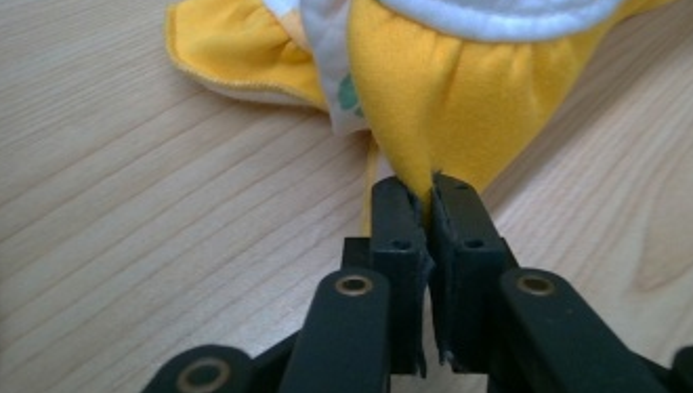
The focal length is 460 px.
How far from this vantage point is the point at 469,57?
0.090m

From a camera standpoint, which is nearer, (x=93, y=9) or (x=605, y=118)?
(x=605, y=118)

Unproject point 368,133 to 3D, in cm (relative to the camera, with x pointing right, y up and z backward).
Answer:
(0.7, 1.9, -14.0)

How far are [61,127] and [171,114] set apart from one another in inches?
1.28

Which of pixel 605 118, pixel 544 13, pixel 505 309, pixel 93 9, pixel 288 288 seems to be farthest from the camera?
pixel 93 9

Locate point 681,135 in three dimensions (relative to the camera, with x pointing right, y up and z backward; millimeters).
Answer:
(108, 20, -140)

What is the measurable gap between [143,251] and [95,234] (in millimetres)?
15

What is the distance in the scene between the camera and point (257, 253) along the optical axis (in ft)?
0.404

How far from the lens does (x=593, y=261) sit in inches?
4.77

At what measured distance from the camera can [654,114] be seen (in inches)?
5.65

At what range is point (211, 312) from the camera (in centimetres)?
11.6

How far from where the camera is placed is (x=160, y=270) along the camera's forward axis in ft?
0.399

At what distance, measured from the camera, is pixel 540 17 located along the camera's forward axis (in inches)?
3.69

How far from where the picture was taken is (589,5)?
0.105 metres

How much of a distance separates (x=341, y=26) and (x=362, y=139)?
0.150 ft

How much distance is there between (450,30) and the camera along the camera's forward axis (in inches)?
3.47

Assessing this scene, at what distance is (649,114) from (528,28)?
0.270 ft

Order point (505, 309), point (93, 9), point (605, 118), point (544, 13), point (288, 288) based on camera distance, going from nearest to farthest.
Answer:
point (505, 309)
point (544, 13)
point (288, 288)
point (605, 118)
point (93, 9)

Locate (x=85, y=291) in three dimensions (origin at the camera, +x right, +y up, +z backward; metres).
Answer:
(-0.066, -0.024, -0.119)

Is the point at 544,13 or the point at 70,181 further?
the point at 70,181

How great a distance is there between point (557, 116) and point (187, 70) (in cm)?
11.6

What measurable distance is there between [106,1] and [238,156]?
0.086 m

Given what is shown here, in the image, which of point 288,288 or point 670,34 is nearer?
point 288,288
